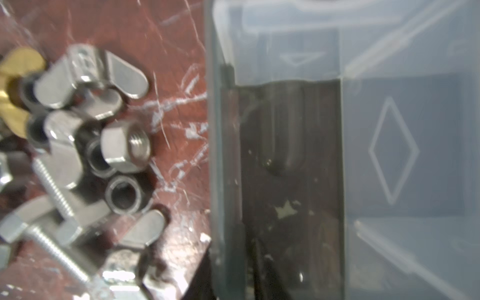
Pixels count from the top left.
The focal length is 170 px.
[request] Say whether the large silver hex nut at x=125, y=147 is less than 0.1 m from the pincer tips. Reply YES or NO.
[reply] YES
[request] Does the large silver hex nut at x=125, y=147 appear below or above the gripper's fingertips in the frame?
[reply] above
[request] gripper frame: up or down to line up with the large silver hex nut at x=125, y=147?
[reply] up
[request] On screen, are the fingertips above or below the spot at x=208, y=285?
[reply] above
